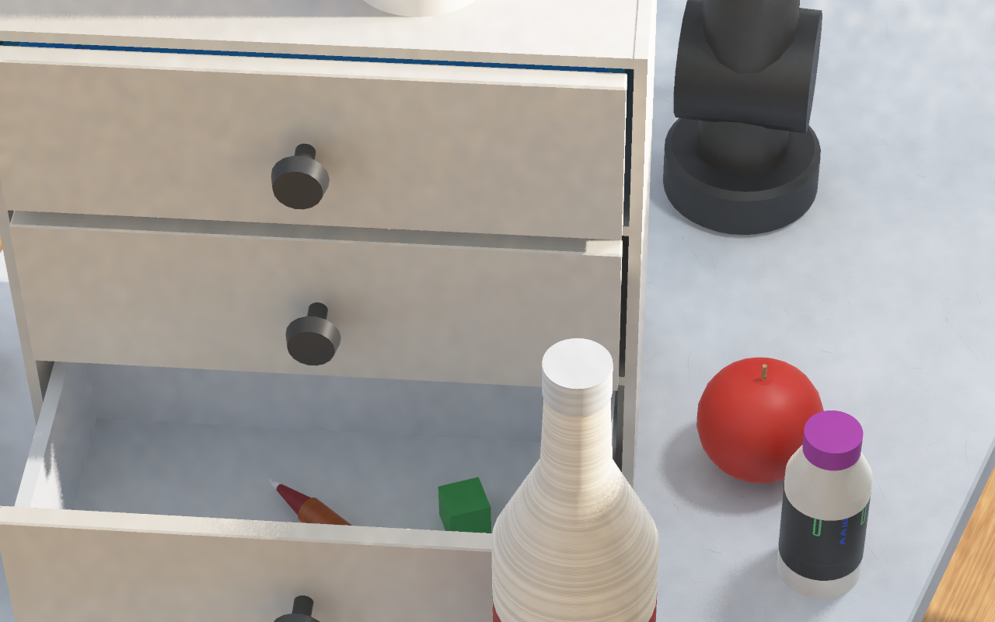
Quick check: width of the bottle at (825, 508)?
0.04 m
Depth to the bottle at (825, 508), please.
1.41 m
